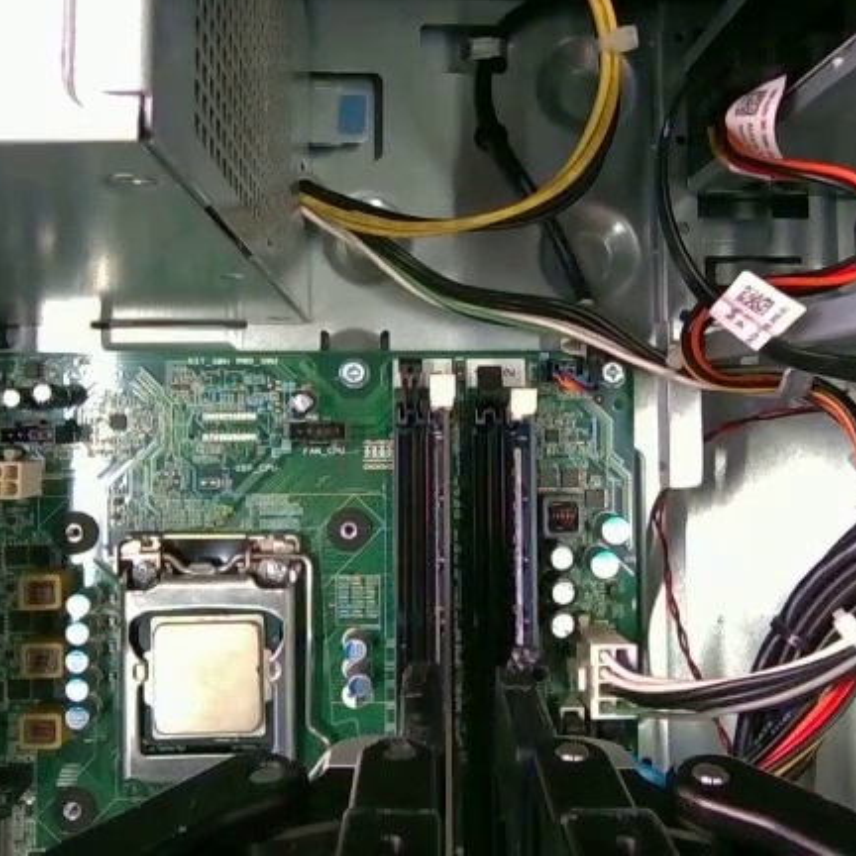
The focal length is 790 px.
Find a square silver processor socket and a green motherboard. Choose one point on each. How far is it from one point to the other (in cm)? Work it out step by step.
Square silver processor socket: pixel (209, 688), depth ≈ 21.0 cm
Green motherboard: pixel (10, 520), depth ≈ 21.5 cm
Offset in the image plane ≈ 7.1 cm
Depth offset = 21.5 - 21.0 = 0.5 cm
Straight-line distance = √(offset in the image plane² + depth offset²) = √(7.1² + 0.5²) = 7.1 cm
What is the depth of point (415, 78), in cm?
23.6
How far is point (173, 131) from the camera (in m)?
0.087
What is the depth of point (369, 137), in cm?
23.5
